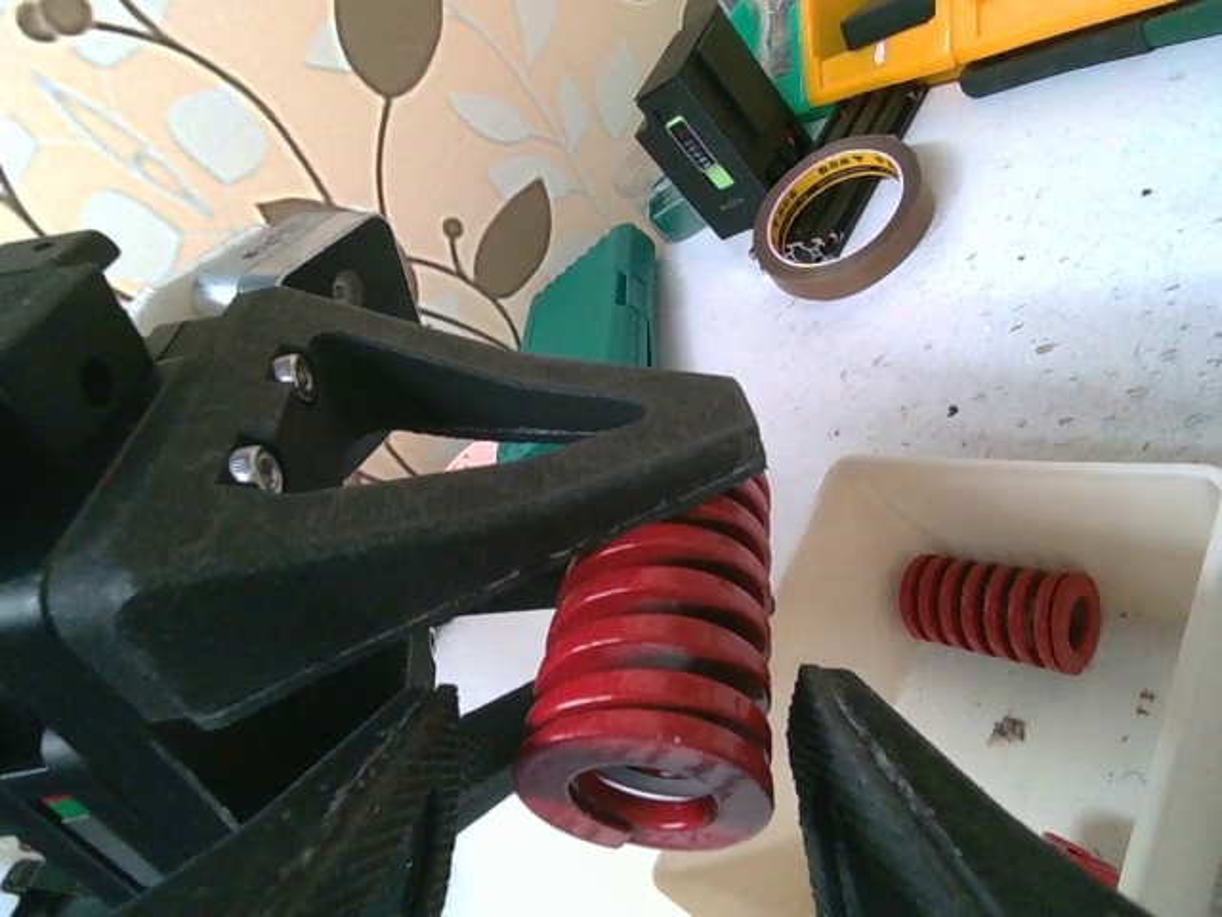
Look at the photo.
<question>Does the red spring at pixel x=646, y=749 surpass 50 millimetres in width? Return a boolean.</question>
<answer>False</answer>
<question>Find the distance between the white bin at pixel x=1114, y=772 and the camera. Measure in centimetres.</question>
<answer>Looks like 20 centimetres.</answer>
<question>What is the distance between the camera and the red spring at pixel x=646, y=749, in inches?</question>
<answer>3 inches or so.</answer>
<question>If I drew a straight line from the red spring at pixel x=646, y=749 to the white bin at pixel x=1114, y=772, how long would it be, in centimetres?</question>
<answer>My estimate is 19 centimetres.</answer>
